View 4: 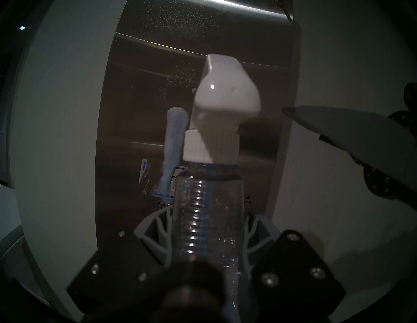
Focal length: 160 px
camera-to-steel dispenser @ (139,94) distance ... 23.2 centimeters
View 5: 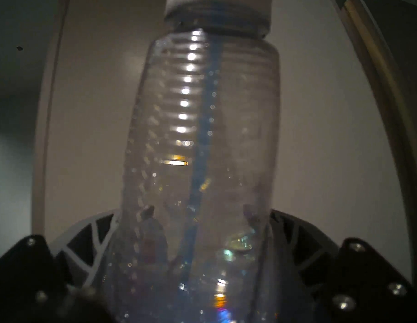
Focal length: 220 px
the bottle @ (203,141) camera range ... 7.9 centimeters
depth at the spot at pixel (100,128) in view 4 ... 23.3 centimeters
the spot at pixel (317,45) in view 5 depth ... 38.1 centimeters
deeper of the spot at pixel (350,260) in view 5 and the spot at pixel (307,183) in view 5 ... The spot at pixel (307,183) in view 5
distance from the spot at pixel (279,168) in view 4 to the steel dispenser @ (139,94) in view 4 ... 30.4 centimeters
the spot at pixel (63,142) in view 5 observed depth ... 55.5 centimeters
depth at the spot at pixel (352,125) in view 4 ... 14.7 centimeters
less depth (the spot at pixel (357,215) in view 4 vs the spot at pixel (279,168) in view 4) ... The spot at pixel (279,168) in view 4
